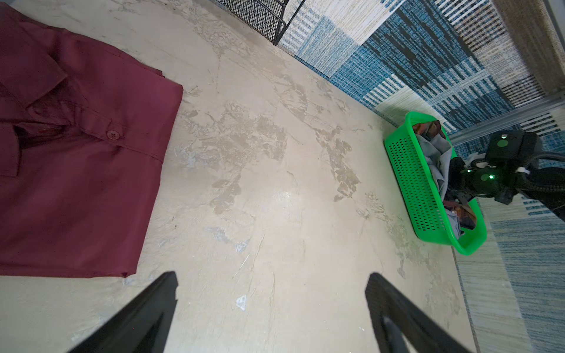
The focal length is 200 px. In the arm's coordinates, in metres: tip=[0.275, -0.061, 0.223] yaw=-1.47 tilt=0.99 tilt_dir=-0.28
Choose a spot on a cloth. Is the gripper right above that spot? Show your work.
Cloth: pixel (89, 107)
Going straight down, the gripper lands at: (189, 274)
Error right in the image: about -0.142 m
Error up in the image: about 0.166 m
Image right, in the arm's axes = (cos(yaw), sin(yaw)) = (cos(-1.47), sin(-1.47)) = (0.101, -0.995)
Image up, in the arm's axes = (-sin(yaw), cos(yaw)) = (0.995, 0.101)
Move = error right * image right + error up * image up = -0.142 * (0.101, -0.995) + 0.166 * (0.995, 0.101) = (0.151, 0.158) m
Target = tip + move = (0.275, -0.061) + (0.151, 0.158) = (0.426, 0.097) m
Length of the move = sqrt(0.151^2 + 0.158^2) = 0.219 m
Lined up (within 0.02 m)? 0.219 >= 0.02, so no
